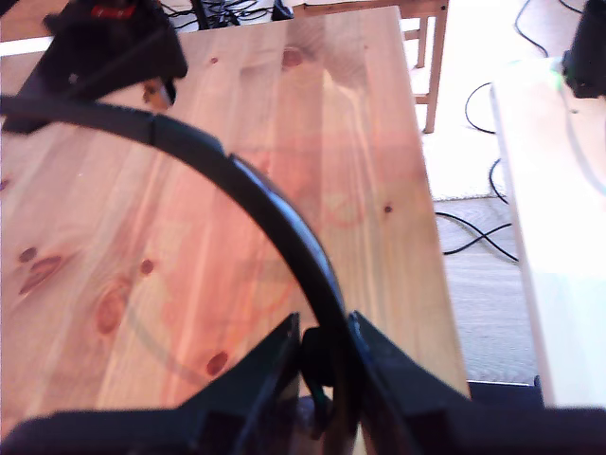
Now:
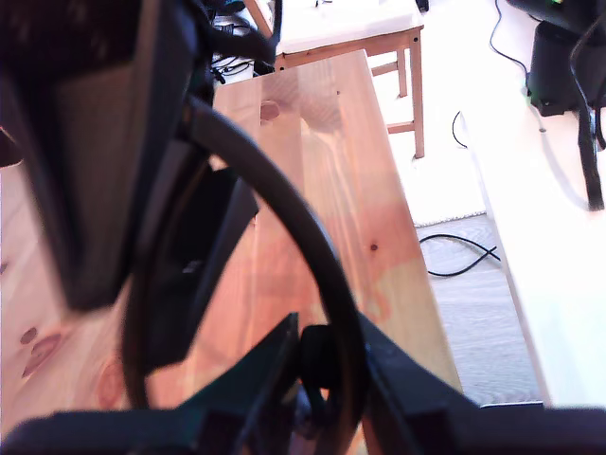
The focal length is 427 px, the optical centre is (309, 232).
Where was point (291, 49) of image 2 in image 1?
[312, 2]
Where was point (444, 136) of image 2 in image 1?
[456, 115]
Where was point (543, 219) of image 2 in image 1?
[561, 200]
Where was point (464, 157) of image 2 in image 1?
[475, 139]
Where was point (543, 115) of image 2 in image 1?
[577, 96]
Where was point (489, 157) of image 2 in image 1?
[514, 132]
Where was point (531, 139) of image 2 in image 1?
[560, 120]
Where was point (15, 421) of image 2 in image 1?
[9, 336]
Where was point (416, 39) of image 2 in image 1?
[443, 7]
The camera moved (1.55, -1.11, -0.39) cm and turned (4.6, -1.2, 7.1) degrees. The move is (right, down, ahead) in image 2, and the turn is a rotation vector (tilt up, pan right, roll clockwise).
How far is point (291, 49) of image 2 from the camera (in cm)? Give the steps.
In image 1: (312, 2)
Lens distortion: small
Corrected for the turn = (312, 2) rotated by (-4.6, 1.2, -7.1) degrees = (295, 45)
Parallax in x = 295 - 291 = 4 px, too small to triangulate
Estimated depth ≈ 112.6 cm
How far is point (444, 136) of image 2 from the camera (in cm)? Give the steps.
In image 1: (456, 115)
Lens distortion: small
Corrected for the turn = (456, 115) rotated by (-4.6, 1.2, -7.1) degrees = (450, 133)
Parallax in x = 450 - 444 = 6 px, too small to triangulate
Estimated depth ≈ 151.3 cm
